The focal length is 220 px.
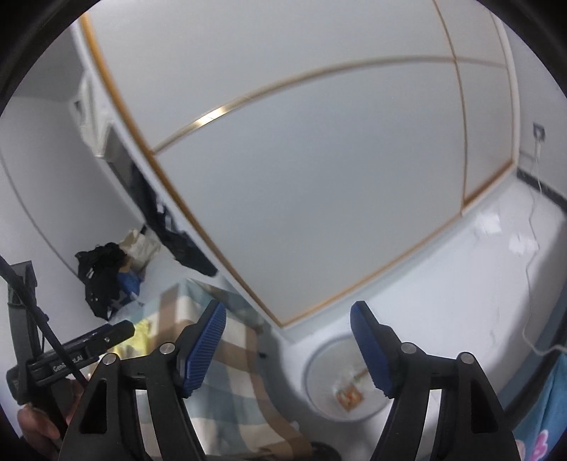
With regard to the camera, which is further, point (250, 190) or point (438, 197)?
point (438, 197)

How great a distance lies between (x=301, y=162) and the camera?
36.7cm

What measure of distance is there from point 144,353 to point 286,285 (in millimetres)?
367

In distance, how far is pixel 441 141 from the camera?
427 mm

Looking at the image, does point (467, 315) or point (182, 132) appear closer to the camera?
point (182, 132)

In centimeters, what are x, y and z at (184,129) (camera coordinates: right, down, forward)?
(-15.9, -17.8, 27.2)

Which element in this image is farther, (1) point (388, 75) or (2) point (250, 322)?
(2) point (250, 322)

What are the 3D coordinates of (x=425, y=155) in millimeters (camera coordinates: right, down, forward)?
(346, -230, 439)

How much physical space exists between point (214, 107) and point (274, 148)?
121 mm

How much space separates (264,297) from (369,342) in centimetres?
45.8

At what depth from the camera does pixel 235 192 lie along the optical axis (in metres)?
0.361

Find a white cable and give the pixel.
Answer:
[529, 295]

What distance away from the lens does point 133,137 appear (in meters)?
0.245

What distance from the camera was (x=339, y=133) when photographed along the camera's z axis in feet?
1.163

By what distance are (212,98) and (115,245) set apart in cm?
151.4

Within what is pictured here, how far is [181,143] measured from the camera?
0.282 m

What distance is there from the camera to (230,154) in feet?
1.053

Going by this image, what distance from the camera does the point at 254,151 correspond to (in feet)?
1.086
